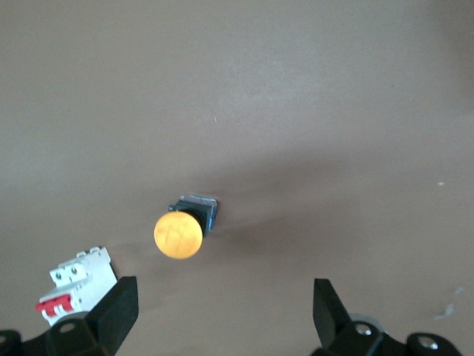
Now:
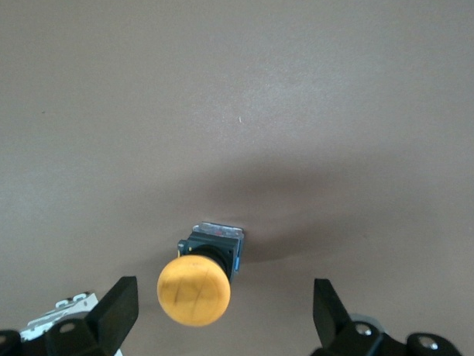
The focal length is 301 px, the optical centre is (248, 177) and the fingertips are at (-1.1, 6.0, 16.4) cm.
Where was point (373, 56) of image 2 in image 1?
[312, 75]
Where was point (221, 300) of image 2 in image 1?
[196, 241]
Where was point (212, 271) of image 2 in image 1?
[190, 222]
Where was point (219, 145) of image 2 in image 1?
[200, 138]
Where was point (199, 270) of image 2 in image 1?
[182, 221]
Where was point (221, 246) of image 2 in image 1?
[199, 209]
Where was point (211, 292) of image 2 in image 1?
[190, 235]
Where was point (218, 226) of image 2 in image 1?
[199, 198]
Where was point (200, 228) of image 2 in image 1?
[185, 198]
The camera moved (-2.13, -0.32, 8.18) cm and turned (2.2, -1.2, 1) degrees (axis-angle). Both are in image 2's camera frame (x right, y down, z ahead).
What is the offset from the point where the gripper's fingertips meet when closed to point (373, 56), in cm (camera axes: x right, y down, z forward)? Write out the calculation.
Same point in image 1: (312, 75)
Lens distortion: small
With the camera's turn undone = (312, 75) rotated by (-2.2, 1.2, -1) degrees = (316, 86)
Shift in x = 316 - 373 = -57 px
Pixels from centre = 316 - 248 = 68 px
Depth = (focal length × move right - pixels from centre × move ahead) / shift = (301 × (-2.13) - 68 × 8.18) / (-57) = (-641.13 - 556.24) / (-57) = -1197.37 / (-57) = 21.0 cm
Right of the camera ≈ 8.9 cm
Down from the camera ≈ -8.6 cm
From the fingertips = (right, down, depth) - fingertips = (8.9, -8.6, 21.0) - (-1.1, 6.0, 16.4) = (10.0, -14.6, 4.6) cm
Would the fingertips close on that exact spot? no
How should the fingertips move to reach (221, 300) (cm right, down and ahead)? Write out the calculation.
Same point in image 1: (196, 241)
Lens distortion: small
With the camera's turn undone = (196, 241) rotated by (-2.2, 1.2, -1) degrees = (203, 254)
Shift in y = 254 - 300 = -46 px
Pixels from centre = 254 - 177 = 77 px
Depth = (focal length × move down - pixels from centre × move ahead) / shift = (301 × (-0.32) - 77 × 8.18) / (-46) = (-96.32 - 629.86) / (-46) = -726.18 / (-46) = 15.8 cm
Right of the camera = (x - centre x) × depth / focal length = (221 - 248) × 15.8 / 301 = -1.4 cm
Down from the camera = (y - centre y) × depth / focal length = (300 - 177) × 15.8 / 301 = 6.5 cm
From the fingertips = (right, down, depth) - fingertips = (-1.4, 6.5, 15.8) - (-1.1, 6.0, 16.4) = (-0.3, 0.5, -0.6) cm
Would the fingertips close on that exact spot? yes
